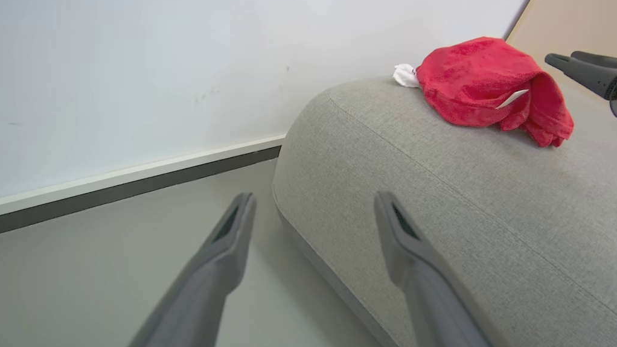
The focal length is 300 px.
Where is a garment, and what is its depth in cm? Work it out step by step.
Position in the image: (472, 73)
Edges: (419, 66), (564, 104)
Apparent span = √((564 − 419)² + (104 − 66)²) = 150 px
True span ≈ 19.3 cm
Distance from the camera = focal length × true span ÷ apparent span = 300 × 19.3 ÷ 150 = 38.6 cm
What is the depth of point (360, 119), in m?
0.405
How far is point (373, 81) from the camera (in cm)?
48.4
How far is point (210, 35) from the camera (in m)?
0.515
